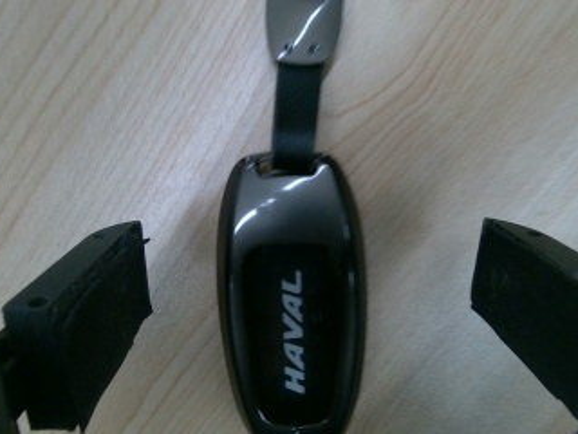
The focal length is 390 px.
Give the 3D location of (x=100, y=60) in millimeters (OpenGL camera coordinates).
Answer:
(-55, 46, -111)

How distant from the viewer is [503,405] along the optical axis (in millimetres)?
128

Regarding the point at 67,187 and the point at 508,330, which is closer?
the point at 508,330

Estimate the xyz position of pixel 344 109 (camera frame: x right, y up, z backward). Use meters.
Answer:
(0.016, 0.031, -0.114)

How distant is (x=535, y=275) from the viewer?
77 mm

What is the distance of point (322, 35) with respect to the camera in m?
0.105

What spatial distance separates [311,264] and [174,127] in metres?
0.057

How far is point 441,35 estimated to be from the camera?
0.112m

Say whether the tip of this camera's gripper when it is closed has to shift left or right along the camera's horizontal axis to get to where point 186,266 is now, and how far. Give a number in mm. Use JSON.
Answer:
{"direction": "left", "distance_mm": 36}

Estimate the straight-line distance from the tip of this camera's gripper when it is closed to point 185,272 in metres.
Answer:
0.039

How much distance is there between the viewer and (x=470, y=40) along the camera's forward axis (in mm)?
112

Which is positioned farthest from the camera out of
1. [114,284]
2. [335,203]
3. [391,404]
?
[391,404]

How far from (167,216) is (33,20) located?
69 millimetres

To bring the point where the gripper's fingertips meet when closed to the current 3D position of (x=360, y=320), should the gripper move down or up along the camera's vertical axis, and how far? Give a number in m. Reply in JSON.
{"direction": "down", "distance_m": 0.022}

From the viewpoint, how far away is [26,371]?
0.059 m

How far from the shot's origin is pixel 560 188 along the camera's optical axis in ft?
0.389

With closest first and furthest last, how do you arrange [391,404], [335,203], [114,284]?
[114,284] < [335,203] < [391,404]

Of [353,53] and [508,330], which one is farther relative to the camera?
[353,53]

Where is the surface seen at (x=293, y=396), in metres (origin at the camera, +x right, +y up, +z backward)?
(0.001, -0.052, -0.112)

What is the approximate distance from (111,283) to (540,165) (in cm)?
12.0

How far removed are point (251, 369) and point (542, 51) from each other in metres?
0.121

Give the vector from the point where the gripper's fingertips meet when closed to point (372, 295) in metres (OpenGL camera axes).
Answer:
(0.021, -0.018, -0.009)

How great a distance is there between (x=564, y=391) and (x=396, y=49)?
0.090m

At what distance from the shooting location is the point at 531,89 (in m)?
0.114

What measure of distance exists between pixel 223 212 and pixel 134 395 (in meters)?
0.072

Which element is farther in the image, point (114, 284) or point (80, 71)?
point (80, 71)

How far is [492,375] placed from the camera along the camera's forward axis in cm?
12.7
